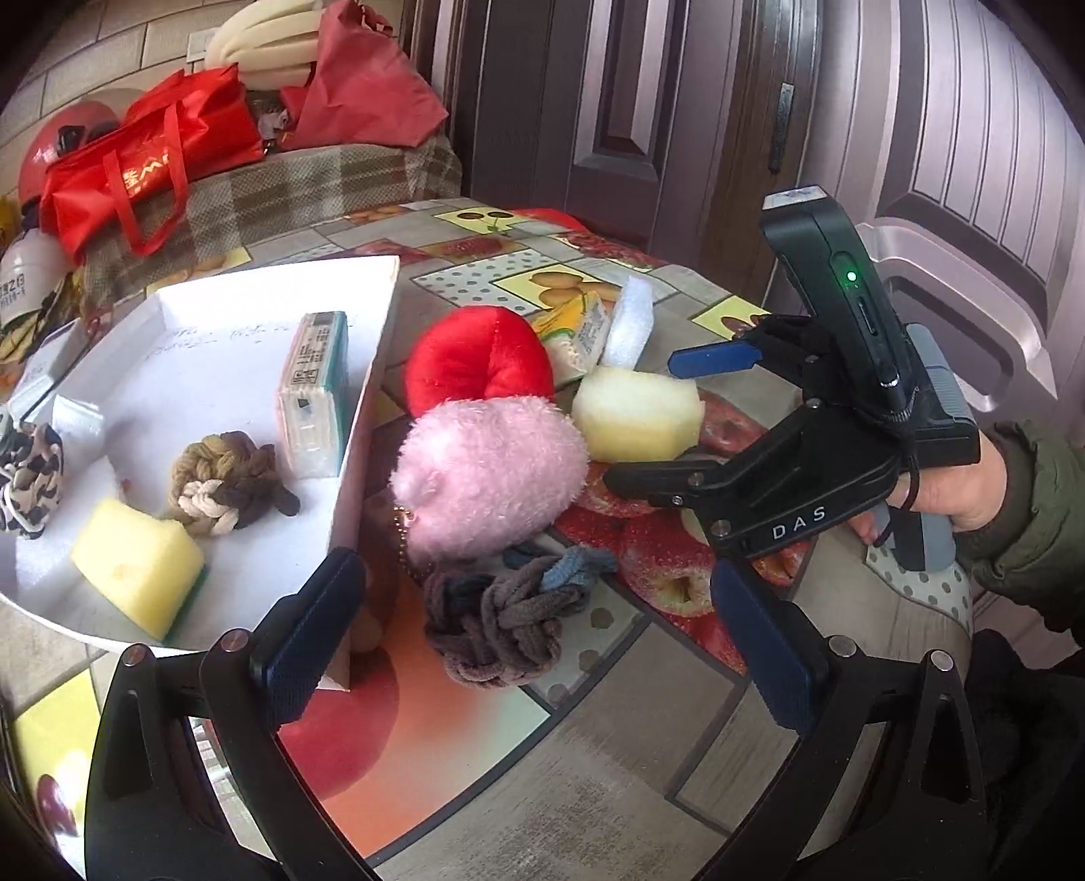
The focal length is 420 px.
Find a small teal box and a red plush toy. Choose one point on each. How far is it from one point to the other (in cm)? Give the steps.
Small teal box: at (316, 394), depth: about 14.7 cm
Red plush toy: at (477, 360), depth: about 16.7 cm
Offset in the image plane: about 6.3 cm
Depth offset = 16.7 - 14.7 = 2.0 cm
Straight-line distance = sqrt(offset in the image plane^2 + depth offset^2) = sqrt(6.3^2 + 2.0^2) = 6.6 cm
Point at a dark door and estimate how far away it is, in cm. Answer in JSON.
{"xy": [612, 102], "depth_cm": 61.7}
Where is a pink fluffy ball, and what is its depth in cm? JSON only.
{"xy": [487, 476], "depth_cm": 12.5}
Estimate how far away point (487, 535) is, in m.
0.13
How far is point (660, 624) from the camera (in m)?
0.14
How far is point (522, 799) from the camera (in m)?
0.09
